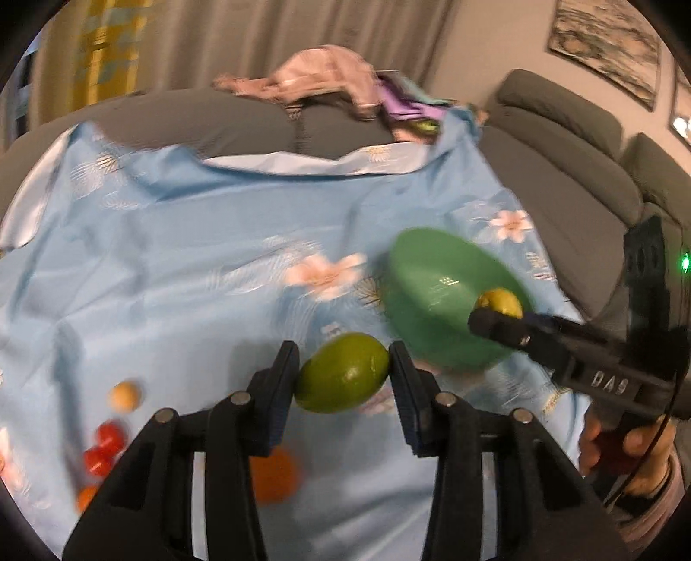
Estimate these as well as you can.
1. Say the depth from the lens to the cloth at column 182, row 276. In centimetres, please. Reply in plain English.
24 centimetres, roughly.
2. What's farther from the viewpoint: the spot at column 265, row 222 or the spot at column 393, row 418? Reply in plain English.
The spot at column 265, row 222 is the farther one.
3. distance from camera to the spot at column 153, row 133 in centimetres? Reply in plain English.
Somewhere near 32 centimetres.
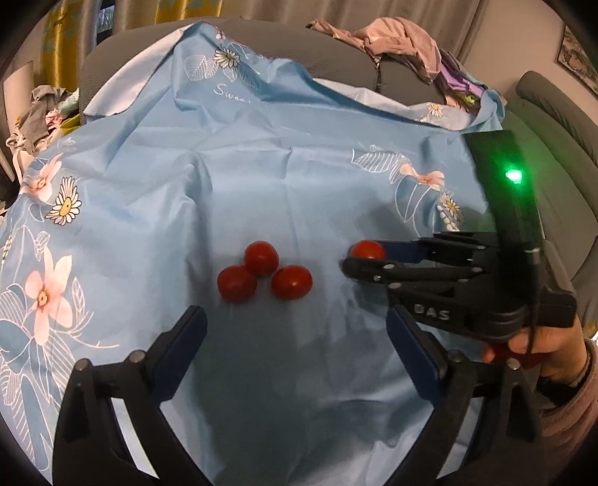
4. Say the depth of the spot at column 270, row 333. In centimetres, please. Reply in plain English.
15 centimetres, roughly.
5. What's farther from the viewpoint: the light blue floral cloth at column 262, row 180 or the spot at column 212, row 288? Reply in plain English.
The light blue floral cloth at column 262, row 180 is the farther one.
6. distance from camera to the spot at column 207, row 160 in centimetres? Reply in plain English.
Somewhere near 21 centimetres.
